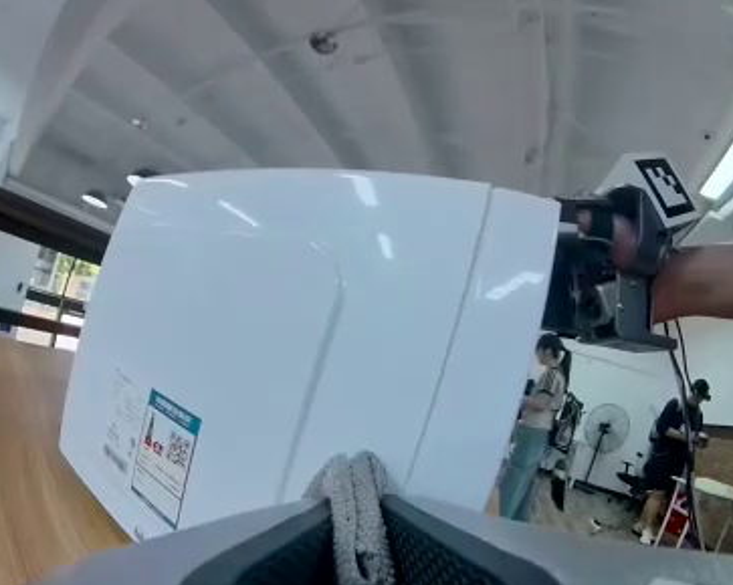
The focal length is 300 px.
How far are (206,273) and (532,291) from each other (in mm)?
157

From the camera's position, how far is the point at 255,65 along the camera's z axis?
3.116m

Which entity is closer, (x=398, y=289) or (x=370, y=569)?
(x=370, y=569)

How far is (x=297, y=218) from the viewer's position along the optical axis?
0.149 metres

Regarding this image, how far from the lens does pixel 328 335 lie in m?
0.124

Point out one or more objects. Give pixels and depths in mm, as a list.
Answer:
- folded grey cloth (362, 529): 79 mm
- label (158, 452): 132 mm

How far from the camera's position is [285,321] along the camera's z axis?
13.2 cm

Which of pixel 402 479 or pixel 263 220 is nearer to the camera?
pixel 402 479

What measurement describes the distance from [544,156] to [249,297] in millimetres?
3643

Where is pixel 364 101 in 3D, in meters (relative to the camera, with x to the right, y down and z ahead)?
(-0.020, -2.222, 3.333)

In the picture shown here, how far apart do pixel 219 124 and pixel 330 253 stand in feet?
17.493

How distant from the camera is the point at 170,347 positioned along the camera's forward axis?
150 mm

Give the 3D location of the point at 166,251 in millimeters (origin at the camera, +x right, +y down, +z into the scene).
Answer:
(-127, -29, 176)

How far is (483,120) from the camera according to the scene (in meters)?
2.995

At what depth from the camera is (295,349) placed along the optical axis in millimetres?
126

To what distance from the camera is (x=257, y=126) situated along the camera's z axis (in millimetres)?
4205

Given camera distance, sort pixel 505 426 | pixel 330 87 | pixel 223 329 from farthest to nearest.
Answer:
pixel 330 87, pixel 223 329, pixel 505 426

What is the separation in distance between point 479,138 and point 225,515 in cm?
392.3
